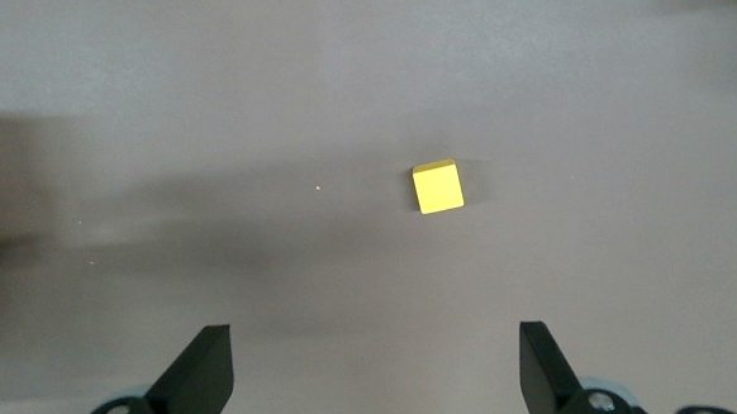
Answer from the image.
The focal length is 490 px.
**What's the z-distance of the small yellow cube from the camera? No need to be exact.**
about 55cm

**Please report the left/right offset of the small yellow cube from the gripper. No need to be exact.**
5cm right

